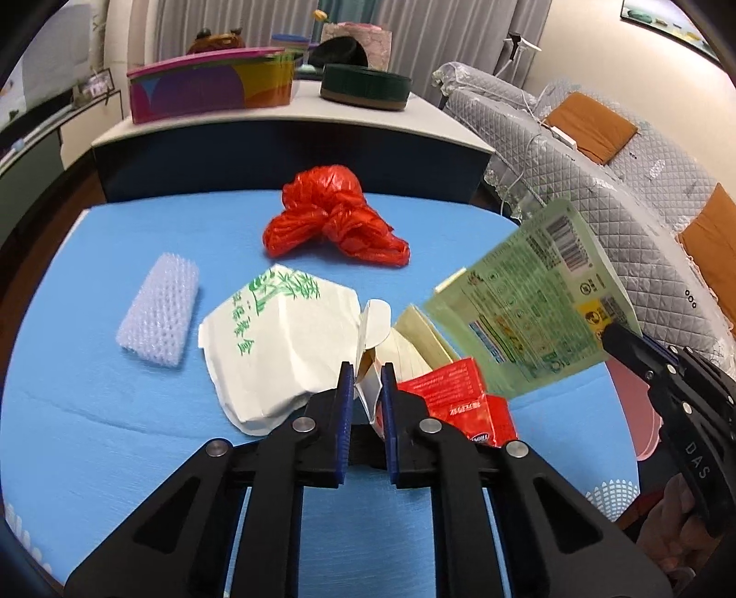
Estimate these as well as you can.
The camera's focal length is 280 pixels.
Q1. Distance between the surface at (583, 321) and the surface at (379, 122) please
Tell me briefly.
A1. About 0.312m apart.

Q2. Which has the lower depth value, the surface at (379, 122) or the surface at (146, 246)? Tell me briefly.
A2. The surface at (146, 246).

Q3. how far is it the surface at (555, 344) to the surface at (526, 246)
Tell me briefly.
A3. About 0.063m.

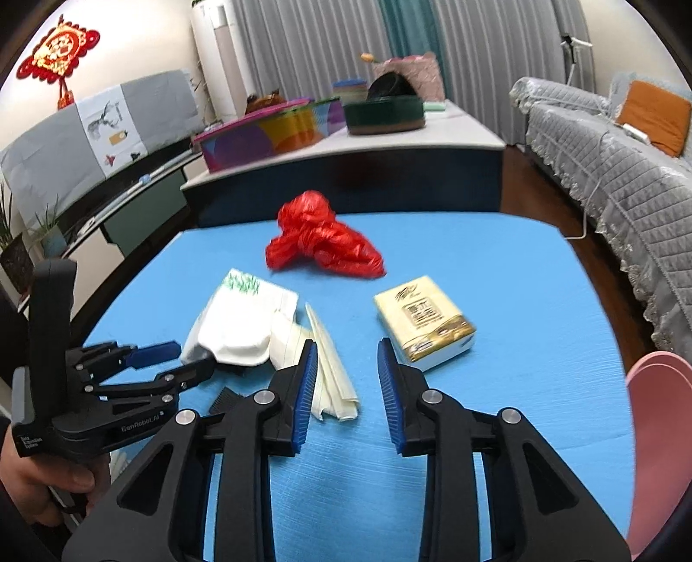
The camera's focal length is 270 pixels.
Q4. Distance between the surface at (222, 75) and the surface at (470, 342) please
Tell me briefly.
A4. About 2.225m apart.

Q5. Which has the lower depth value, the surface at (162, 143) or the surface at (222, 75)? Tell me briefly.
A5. The surface at (162, 143).

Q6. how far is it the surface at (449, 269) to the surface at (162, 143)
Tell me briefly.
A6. About 1.737m.

